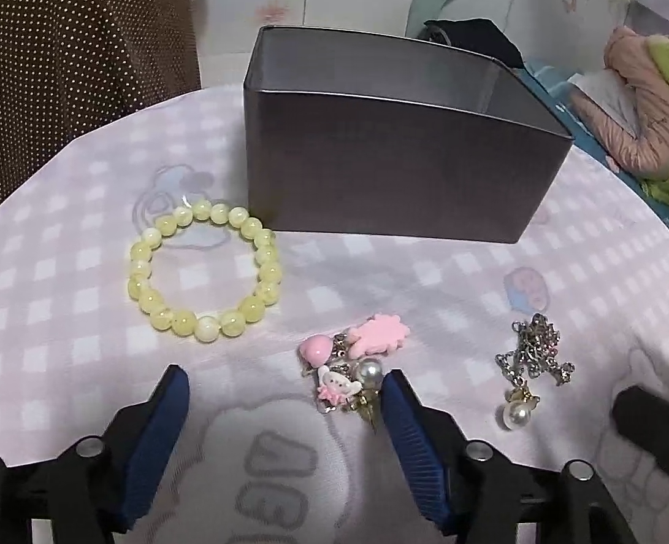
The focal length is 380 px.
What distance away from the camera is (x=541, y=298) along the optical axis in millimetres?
166

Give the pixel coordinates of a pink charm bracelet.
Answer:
[346, 370]

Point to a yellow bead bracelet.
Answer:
(205, 272)

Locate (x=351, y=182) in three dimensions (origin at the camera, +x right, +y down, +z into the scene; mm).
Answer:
(7, -36, 149)

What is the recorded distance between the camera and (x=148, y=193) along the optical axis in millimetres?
174

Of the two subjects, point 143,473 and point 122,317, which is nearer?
point 143,473

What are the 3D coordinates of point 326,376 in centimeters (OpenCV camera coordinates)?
(-0.2, 3.5, 12.4)

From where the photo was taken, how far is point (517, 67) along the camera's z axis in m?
1.033

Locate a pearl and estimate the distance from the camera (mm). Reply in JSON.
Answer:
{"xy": [530, 370], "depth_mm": 140}

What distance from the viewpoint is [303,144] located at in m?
0.134

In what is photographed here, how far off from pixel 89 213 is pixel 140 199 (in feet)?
0.095

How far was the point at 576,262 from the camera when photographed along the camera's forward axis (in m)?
0.187

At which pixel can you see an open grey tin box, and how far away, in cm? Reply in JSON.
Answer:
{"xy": [395, 155], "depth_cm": 14.1}

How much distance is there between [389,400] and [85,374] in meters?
0.108

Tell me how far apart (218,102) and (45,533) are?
0.264 metres

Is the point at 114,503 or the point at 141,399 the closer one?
the point at 114,503

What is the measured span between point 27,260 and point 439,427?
0.614 feet

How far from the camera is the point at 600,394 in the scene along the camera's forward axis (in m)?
0.136

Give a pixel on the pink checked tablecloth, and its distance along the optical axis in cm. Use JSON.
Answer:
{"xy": [52, 278], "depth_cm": 13.4}

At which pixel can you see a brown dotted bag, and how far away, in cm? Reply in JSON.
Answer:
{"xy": [40, 63], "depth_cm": 35.2}

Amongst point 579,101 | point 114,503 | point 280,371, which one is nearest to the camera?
point 114,503

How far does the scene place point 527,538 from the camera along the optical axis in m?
0.097

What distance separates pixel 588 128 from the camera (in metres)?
1.049
